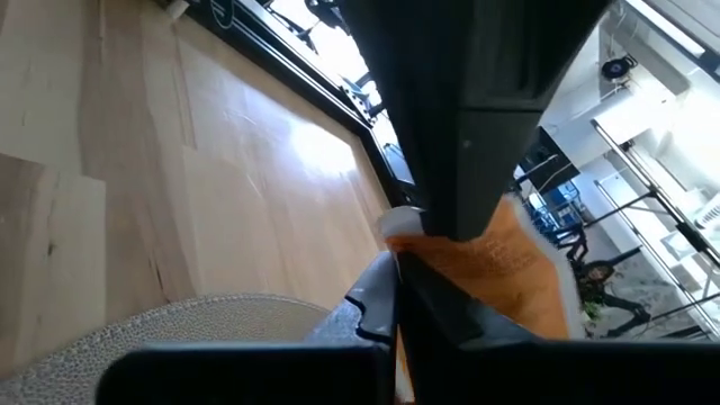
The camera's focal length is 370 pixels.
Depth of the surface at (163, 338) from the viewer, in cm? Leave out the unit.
15.0
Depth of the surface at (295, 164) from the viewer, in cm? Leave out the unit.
33.8
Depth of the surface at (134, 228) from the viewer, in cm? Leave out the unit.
16.7
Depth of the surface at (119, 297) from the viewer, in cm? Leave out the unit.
14.5
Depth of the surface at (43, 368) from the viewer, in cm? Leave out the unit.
11.4
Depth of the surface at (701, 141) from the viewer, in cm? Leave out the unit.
331.7
